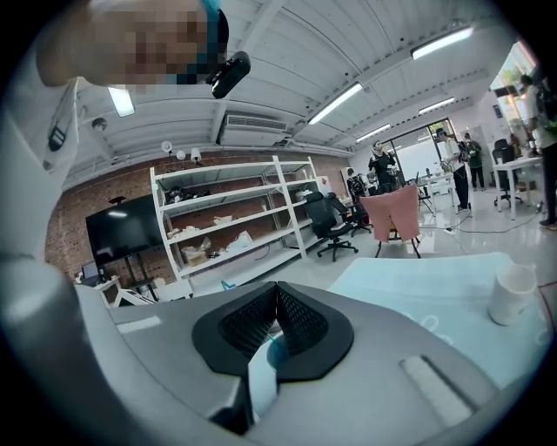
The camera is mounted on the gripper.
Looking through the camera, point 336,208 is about 2.81 m away.
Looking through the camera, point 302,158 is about 3.66 m away.
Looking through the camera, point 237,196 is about 2.11 m away.
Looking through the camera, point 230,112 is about 1.85 m away.
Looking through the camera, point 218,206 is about 2.26 m away.
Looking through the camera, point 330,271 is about 1.66 m away.
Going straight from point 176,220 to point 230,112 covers 2.07 m.
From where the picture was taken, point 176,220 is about 1.85 m away.
